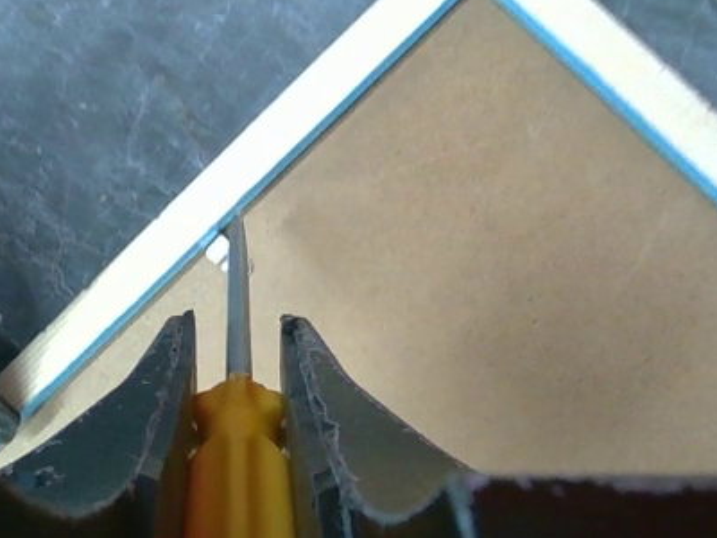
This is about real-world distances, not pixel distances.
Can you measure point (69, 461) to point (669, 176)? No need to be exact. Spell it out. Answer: twenty centimetres
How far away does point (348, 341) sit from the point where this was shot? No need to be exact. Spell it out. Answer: twenty-four centimetres
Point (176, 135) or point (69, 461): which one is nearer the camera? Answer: point (69, 461)
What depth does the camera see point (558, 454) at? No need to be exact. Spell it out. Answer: twenty-three centimetres
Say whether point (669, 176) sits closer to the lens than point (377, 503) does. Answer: no
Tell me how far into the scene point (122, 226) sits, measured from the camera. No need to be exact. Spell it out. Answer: twenty-six centimetres
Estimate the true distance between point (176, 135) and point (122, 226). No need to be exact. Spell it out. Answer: four centimetres
